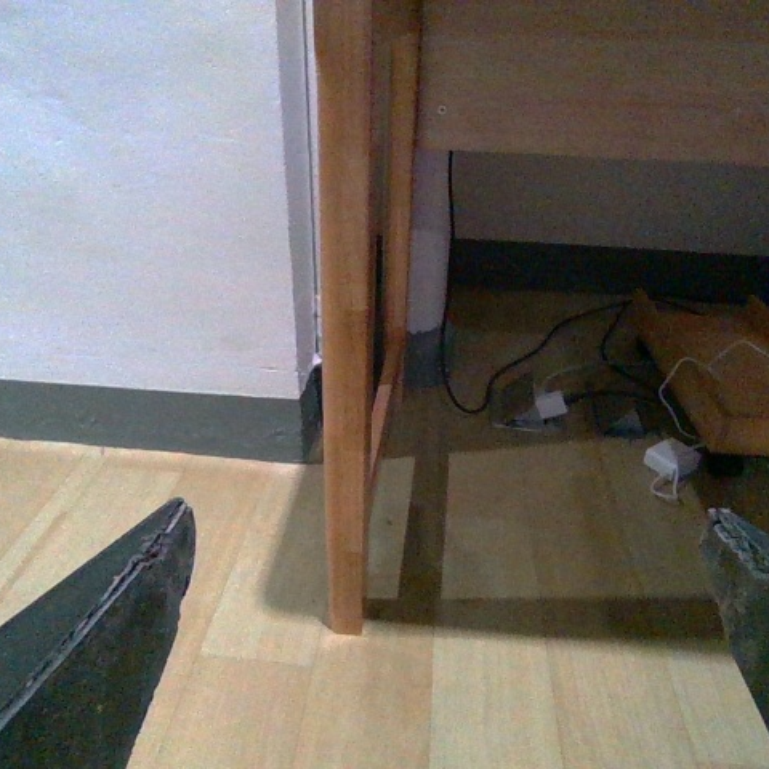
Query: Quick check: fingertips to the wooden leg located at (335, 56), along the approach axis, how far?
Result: 37.7 cm
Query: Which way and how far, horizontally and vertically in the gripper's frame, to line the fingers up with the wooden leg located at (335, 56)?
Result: 4.3 cm to the left / 5.3 cm up
